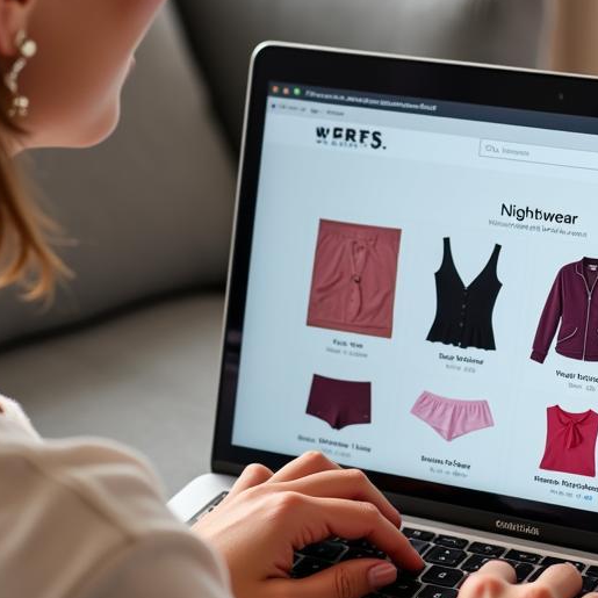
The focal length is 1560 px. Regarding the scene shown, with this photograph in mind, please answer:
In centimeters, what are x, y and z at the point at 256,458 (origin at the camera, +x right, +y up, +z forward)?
(-3, -10, 100)

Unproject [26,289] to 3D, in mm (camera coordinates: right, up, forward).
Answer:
(-255, 9, 1467)

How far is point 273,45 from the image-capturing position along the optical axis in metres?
0.97

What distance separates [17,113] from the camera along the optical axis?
63 centimetres

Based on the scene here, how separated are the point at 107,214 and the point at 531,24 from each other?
0.45 meters

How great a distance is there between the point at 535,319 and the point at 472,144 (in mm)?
113

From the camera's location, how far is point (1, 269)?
1432 mm

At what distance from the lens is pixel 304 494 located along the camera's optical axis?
2.84 feet

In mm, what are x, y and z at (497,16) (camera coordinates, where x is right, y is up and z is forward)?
(183, 260, 1430)

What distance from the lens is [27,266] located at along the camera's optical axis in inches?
27.6

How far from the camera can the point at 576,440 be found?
913 millimetres

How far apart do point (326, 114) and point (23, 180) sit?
1.12 feet

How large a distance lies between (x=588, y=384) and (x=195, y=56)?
3.14 ft

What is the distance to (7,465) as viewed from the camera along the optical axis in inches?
21.9

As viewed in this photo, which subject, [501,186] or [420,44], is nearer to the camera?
[501,186]

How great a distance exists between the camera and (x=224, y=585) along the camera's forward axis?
585 mm

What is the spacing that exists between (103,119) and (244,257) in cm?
30

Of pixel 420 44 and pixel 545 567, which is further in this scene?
pixel 420 44

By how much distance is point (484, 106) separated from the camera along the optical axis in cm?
93

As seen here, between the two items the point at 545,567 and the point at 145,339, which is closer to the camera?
the point at 545,567

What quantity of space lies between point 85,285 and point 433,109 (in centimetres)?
65
